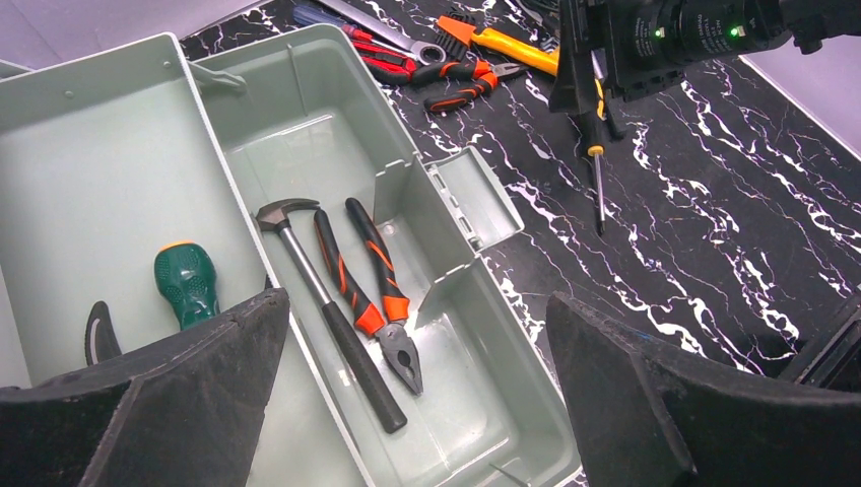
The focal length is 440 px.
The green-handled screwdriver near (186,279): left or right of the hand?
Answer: For the green-handled screwdriver near (186,279), it's left.
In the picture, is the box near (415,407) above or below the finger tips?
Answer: The box near (415,407) appears below the finger tips in the picture.
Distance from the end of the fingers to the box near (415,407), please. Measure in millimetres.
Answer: I estimate 274 millimetres.
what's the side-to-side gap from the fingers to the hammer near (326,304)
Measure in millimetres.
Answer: Roughly 86 millimetres to the left.
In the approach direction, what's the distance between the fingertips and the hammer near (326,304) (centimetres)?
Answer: About 13.6 centimetres.
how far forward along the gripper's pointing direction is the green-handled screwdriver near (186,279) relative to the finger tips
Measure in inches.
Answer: Looks like 2.9 inches.
